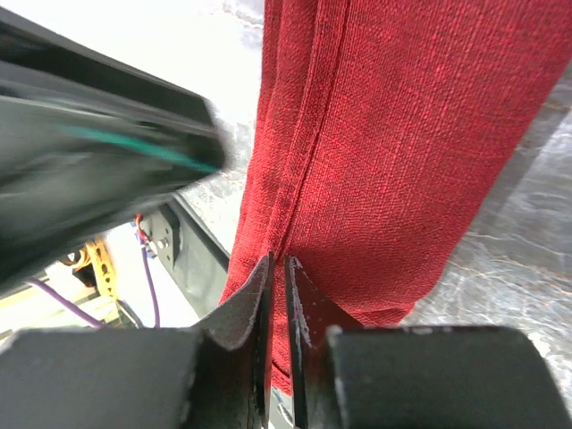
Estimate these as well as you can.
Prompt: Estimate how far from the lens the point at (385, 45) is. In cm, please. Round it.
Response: 10cm

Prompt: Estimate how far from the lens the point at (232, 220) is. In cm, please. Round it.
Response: 24cm

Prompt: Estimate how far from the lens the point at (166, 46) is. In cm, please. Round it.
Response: 23cm

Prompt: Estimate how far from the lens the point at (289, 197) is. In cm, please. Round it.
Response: 13cm

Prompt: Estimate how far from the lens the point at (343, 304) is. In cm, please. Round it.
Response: 9cm

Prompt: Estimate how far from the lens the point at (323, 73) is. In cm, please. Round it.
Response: 11cm

